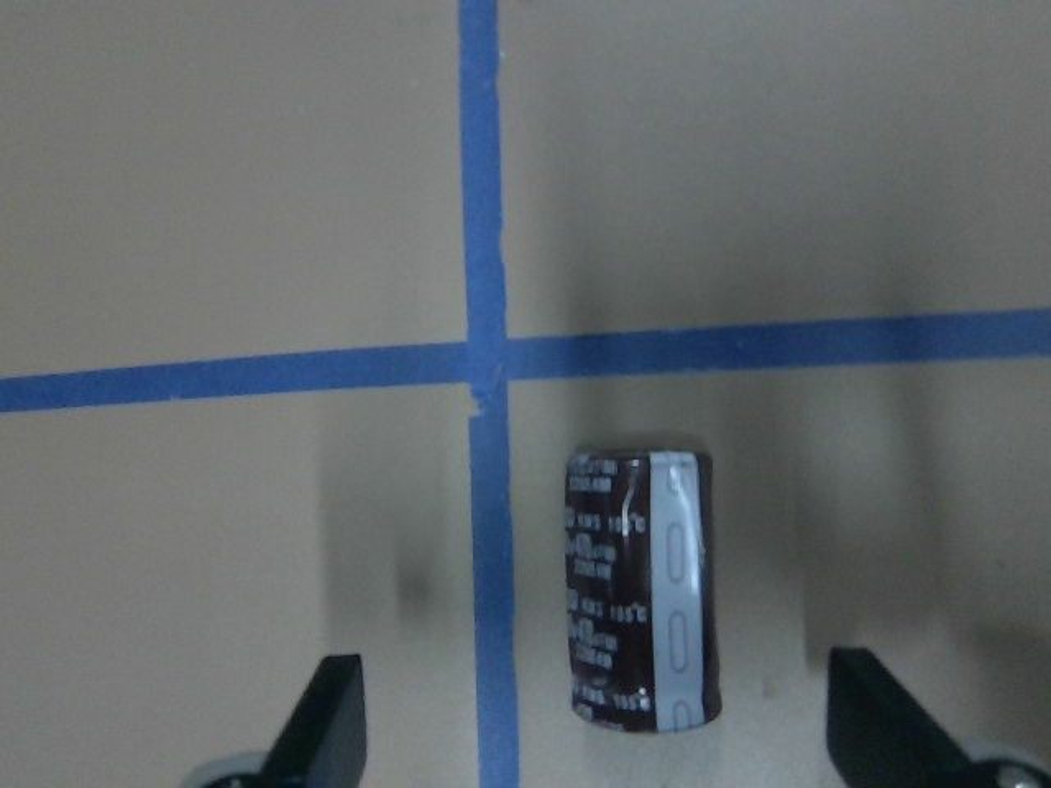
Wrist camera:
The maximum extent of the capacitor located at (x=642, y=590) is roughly 5 cm.
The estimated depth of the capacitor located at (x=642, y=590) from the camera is 14 cm.
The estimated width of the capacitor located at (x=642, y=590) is 3 cm.
